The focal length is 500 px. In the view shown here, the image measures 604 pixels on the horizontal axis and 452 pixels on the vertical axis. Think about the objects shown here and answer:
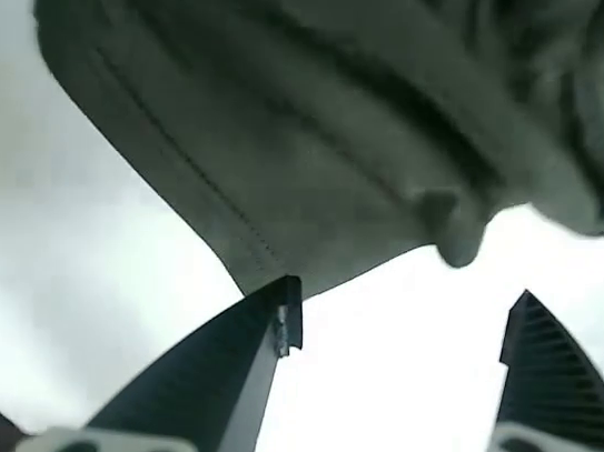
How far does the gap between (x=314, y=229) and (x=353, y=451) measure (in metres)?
0.12

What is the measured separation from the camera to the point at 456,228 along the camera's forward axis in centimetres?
14.5

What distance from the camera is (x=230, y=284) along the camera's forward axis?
17.2cm

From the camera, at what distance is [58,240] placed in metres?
0.17

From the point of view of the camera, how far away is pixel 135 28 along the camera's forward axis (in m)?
0.13

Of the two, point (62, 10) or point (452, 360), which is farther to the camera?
point (452, 360)

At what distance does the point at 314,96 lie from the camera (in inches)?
5.09

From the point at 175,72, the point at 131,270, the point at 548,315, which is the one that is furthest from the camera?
the point at 131,270

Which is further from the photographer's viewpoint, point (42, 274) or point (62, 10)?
point (42, 274)

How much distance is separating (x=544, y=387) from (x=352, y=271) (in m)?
0.08

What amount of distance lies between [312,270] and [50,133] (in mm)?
87

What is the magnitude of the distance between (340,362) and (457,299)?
0.05 m

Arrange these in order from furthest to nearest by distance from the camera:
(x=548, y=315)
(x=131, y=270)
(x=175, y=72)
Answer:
(x=131, y=270), (x=175, y=72), (x=548, y=315)

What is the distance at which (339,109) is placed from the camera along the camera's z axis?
130mm

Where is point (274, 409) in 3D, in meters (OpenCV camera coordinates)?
(-0.011, 0.075, 0.207)

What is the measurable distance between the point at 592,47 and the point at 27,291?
0.20 m

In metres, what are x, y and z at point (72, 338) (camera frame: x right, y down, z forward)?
(-0.088, 0.043, 0.199)

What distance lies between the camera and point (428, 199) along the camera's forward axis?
142 mm

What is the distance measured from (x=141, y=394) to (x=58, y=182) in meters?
0.09

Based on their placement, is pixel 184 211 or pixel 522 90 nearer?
pixel 522 90

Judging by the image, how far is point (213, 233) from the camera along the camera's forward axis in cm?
16.1

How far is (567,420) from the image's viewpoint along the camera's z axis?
3.13 inches

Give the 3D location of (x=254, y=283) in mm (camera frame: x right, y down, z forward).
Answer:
(-16, 20, 171)
